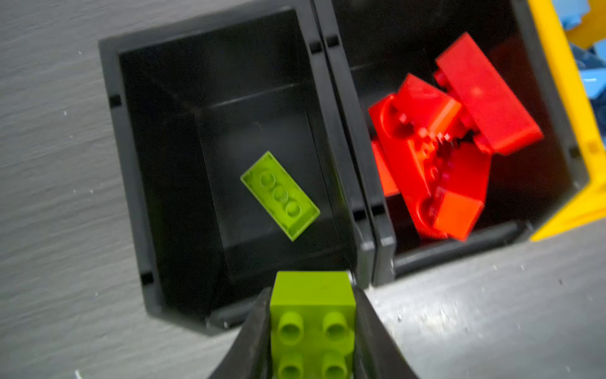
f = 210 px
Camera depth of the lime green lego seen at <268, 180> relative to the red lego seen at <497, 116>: farther.
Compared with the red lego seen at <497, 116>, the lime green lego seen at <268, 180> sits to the left in the photo.
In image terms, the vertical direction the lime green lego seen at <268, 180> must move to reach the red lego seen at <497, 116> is up.
